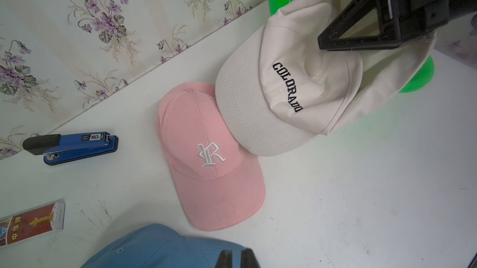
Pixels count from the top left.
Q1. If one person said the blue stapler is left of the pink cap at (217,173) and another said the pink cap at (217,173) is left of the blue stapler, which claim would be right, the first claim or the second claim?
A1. the first claim

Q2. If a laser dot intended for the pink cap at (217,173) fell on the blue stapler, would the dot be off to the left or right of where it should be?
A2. left

